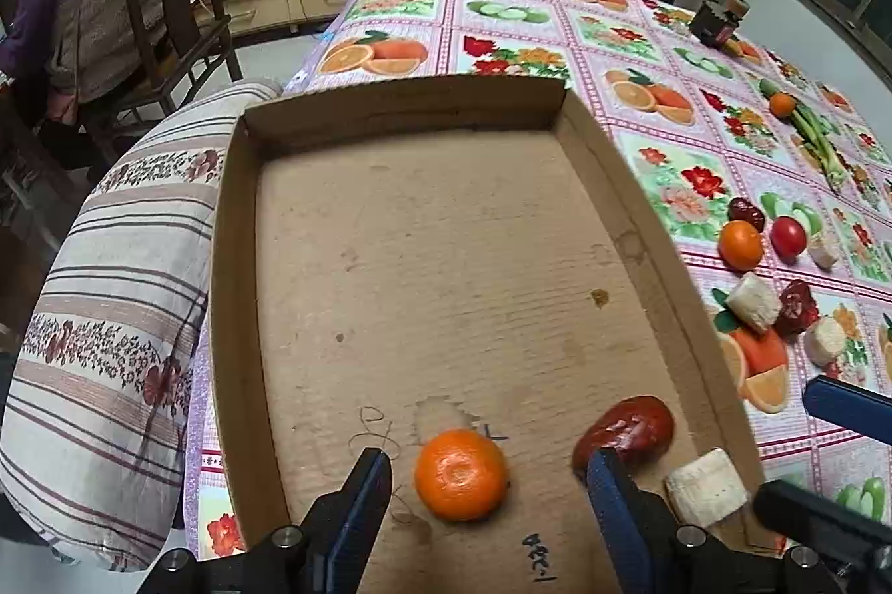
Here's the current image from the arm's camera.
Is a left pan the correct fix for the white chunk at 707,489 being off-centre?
no
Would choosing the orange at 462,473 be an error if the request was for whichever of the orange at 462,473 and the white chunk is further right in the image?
yes
